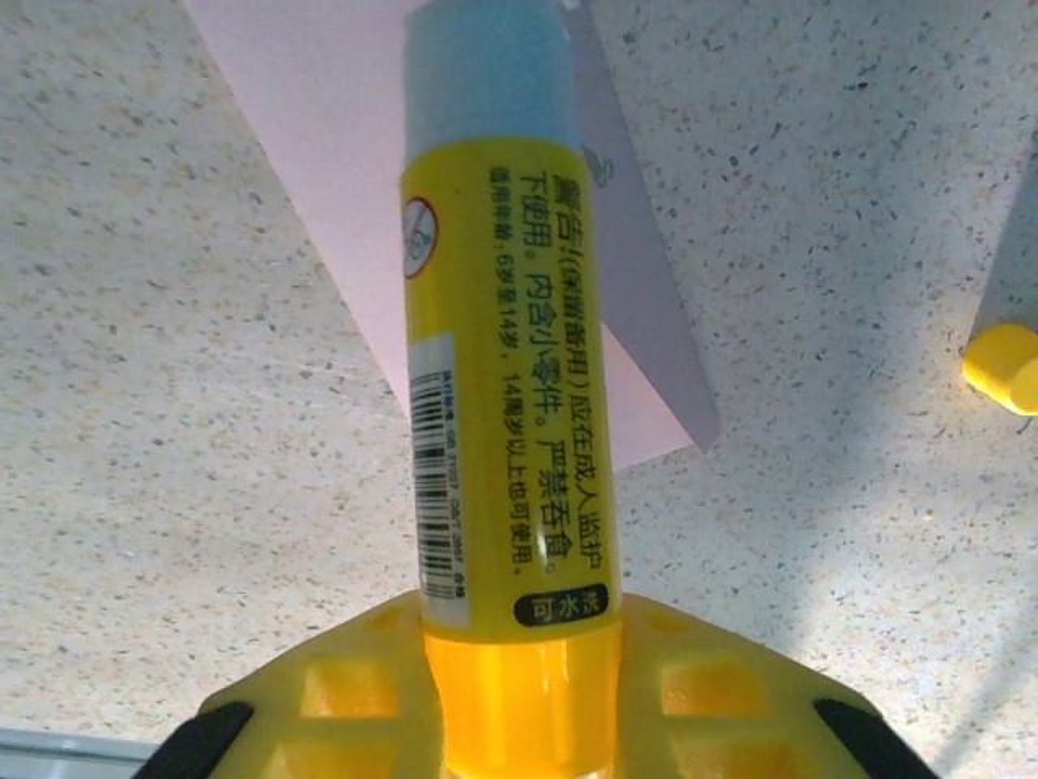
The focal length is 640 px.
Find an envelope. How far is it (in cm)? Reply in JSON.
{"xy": [312, 68], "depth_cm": 19.5}
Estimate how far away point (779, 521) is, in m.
0.269
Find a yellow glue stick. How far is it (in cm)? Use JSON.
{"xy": [513, 490], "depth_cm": 7.2}
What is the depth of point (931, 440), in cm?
25.1
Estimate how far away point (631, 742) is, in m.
0.068
